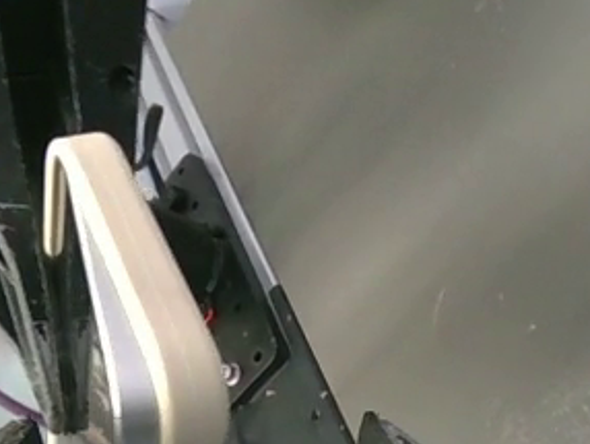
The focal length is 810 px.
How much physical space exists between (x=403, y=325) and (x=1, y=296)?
22.3 centimetres

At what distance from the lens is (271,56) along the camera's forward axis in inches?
22.04

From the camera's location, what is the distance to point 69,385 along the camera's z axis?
186 millimetres

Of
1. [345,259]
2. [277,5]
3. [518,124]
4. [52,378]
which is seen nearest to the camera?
[52,378]

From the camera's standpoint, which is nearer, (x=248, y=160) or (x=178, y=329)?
(x=178, y=329)

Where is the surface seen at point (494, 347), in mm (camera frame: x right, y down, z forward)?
(85, 55, 352)

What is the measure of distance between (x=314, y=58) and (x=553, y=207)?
215 millimetres

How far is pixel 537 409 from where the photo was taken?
326 mm

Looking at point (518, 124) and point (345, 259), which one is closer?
point (518, 124)

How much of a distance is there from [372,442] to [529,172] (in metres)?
0.258

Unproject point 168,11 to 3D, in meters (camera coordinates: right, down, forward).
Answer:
(-0.114, -0.184, 0.737)

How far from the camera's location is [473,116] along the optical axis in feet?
1.341

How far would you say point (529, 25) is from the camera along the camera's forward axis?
0.404 metres

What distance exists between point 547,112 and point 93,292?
291mm

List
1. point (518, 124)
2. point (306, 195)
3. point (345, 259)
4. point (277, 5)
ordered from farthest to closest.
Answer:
point (277, 5), point (306, 195), point (345, 259), point (518, 124)

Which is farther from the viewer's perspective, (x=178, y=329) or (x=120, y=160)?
(x=120, y=160)

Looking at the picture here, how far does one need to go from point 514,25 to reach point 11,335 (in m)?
0.296

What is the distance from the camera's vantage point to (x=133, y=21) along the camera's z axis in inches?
7.67

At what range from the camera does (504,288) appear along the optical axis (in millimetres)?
359

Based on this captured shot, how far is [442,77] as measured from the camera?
434 mm

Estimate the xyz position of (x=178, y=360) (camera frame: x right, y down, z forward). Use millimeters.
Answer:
(-17, 21, 119)

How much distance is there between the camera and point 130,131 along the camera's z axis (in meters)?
0.201
